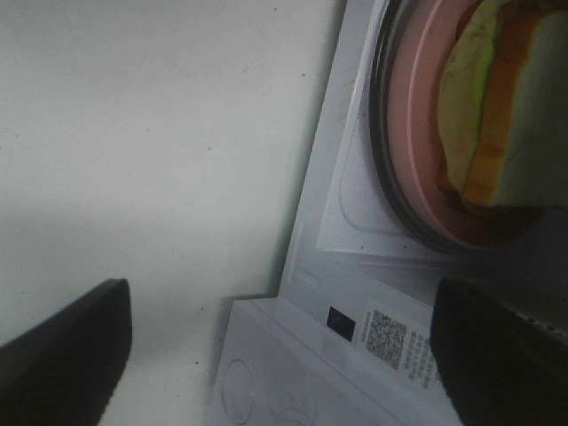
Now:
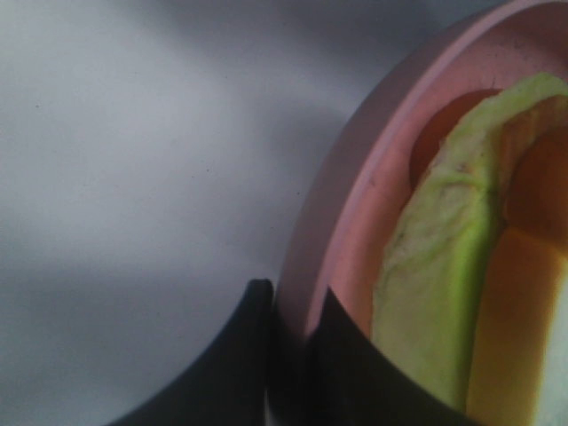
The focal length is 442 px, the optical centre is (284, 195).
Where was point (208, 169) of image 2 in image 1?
[17, 140]
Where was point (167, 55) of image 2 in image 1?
out of view
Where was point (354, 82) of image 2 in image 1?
out of view
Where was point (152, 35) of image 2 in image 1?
out of view
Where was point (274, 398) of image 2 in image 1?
moved
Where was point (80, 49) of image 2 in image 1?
out of view
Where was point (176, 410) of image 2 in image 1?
on the gripper
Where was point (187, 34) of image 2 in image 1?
out of view
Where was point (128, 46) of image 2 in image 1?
out of view
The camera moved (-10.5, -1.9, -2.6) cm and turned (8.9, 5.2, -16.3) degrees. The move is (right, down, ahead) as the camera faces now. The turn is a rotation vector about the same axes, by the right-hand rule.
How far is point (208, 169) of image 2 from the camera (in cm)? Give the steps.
In image 1: (17, 140)
Lens distortion: small
Corrected for the turn = (17, 140) rotated by (-8.9, -5.2, 16.3) degrees = (-16, 126)
Shift in x = -16 - 208 = -224 px
Pixels from centre = -16 - 284 = -300 px
Depth = (focal length × move right - pixels from centre × move ahead) / shift = (442 × (-10.5) - (-300) × (-2.6)) / (-224) = (-4641 - 780) / (-224) = -5421 / (-224) = 24.2 cm
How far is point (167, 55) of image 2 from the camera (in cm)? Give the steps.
In image 1: out of view, so can't triangulate
Depth ≈ 22.2 cm
